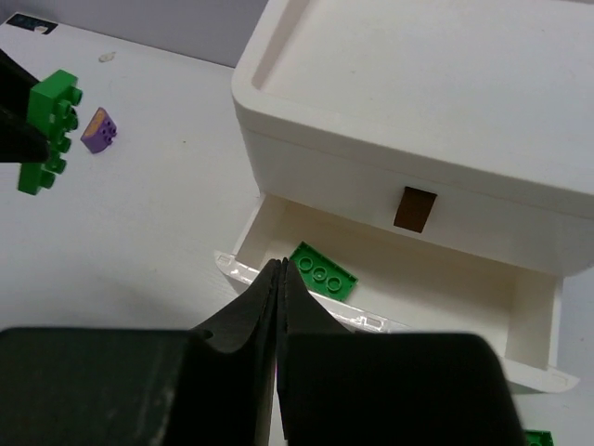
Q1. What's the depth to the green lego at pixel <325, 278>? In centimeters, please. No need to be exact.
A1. Approximately 33 centimeters.

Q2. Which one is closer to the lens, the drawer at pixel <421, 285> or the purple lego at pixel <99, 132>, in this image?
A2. The drawer is closer to the camera.

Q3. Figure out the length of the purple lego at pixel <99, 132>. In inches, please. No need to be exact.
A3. About 2 inches.

